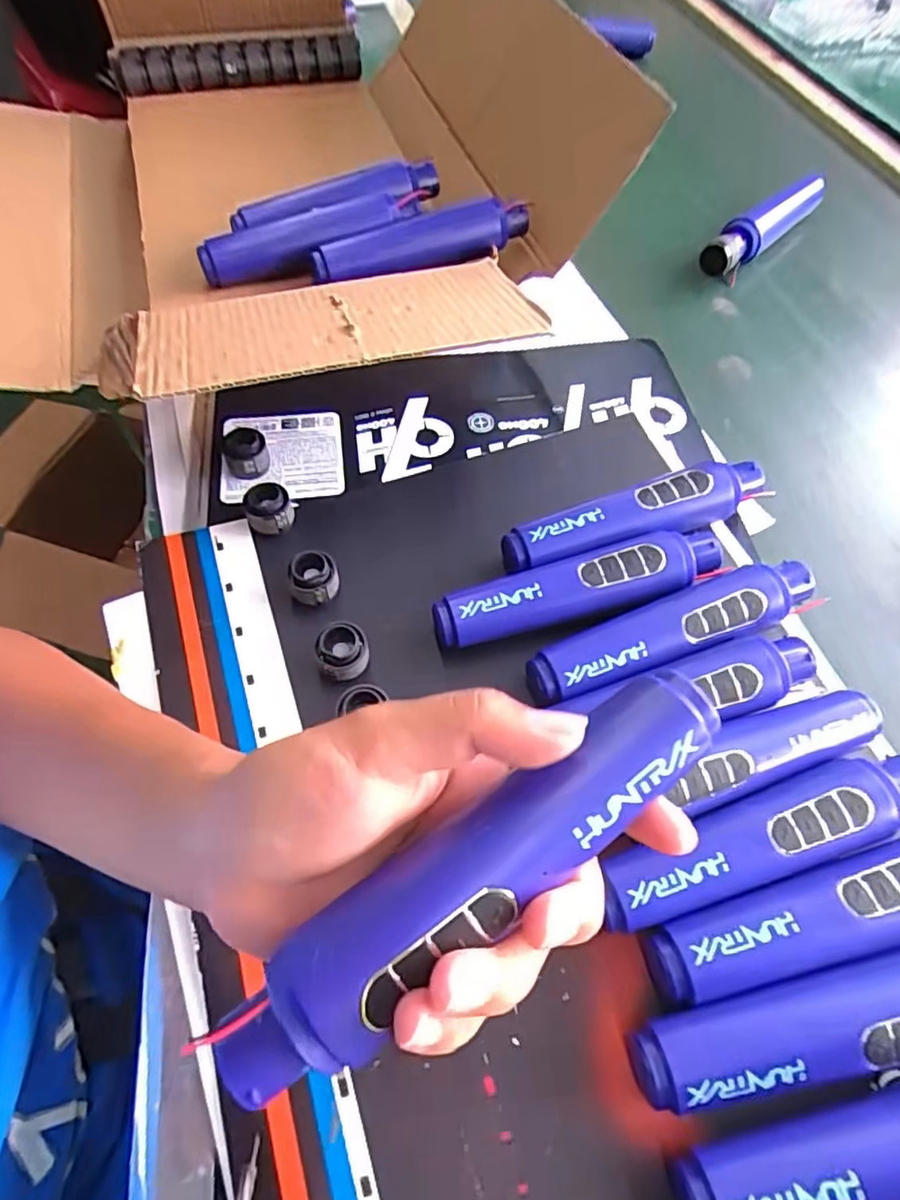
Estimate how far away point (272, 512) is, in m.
0.38
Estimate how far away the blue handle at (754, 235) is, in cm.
59.5
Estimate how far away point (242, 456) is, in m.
0.41
